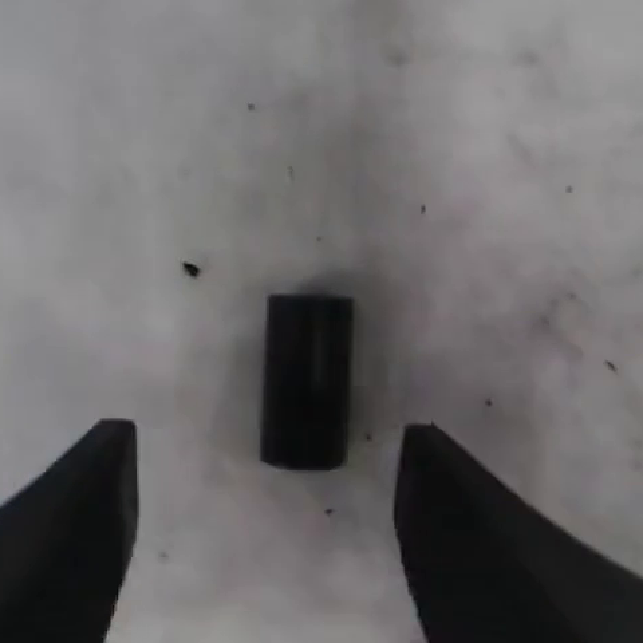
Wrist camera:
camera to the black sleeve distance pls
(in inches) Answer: 5.2 in
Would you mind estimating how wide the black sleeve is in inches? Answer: 0.7 in
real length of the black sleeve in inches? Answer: 1.4 in
